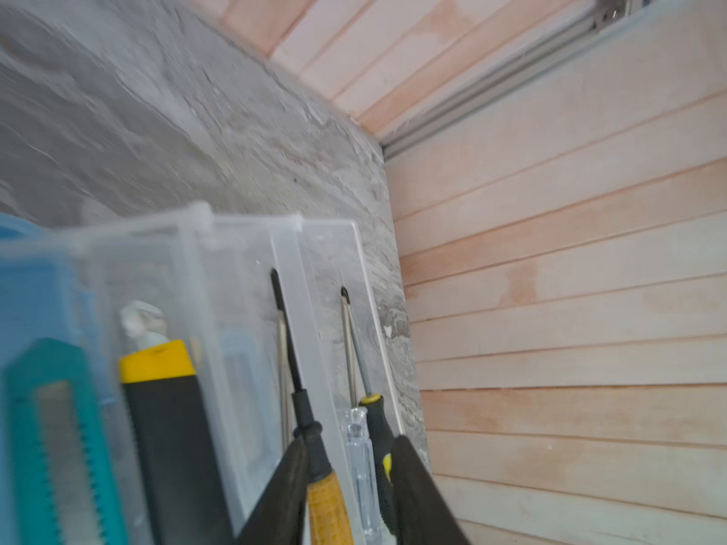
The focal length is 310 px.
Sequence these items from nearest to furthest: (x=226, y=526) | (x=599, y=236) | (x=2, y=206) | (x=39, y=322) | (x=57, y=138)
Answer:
(x=39, y=322) → (x=226, y=526) → (x=2, y=206) → (x=57, y=138) → (x=599, y=236)

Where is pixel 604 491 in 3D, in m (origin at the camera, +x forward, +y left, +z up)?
(0.429, -0.330, -0.282)

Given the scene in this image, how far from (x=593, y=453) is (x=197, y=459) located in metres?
0.52

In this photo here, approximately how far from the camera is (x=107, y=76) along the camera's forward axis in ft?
0.74

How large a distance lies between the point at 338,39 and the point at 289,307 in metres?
0.38

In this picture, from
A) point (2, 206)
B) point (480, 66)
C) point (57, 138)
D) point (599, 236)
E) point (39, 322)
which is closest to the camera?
point (39, 322)

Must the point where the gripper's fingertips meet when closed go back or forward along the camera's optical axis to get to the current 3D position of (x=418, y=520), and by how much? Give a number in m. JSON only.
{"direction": "back", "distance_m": 0.030}

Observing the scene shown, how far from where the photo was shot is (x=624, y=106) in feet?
1.44

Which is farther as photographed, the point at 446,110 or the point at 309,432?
the point at 446,110

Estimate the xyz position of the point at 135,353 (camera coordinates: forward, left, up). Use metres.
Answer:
(0.134, 0.105, -0.035)

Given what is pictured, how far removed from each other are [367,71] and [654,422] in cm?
59.3

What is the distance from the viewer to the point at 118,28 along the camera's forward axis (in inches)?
9.43

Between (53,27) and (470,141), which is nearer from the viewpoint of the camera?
(53,27)

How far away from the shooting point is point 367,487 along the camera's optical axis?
19.6 centimetres

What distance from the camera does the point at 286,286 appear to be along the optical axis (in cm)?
17.5

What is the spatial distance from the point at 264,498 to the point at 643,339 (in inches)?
20.57

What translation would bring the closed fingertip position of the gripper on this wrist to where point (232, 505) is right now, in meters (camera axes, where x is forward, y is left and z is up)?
(0.052, 0.059, -0.054)

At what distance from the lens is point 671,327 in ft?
1.32

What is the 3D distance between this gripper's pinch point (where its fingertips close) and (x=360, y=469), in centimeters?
12.2

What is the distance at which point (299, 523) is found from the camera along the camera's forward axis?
2.95 inches

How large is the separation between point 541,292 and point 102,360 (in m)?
0.53

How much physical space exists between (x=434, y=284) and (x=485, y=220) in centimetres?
13.6

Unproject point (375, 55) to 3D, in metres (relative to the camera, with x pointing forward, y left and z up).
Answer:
(0.444, -0.014, 0.288)

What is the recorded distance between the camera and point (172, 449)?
0.13 m

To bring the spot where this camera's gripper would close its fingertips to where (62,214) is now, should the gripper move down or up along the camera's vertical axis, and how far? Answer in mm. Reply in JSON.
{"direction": "up", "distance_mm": 88}

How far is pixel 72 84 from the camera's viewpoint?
206 mm

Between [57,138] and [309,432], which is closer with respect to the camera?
[309,432]
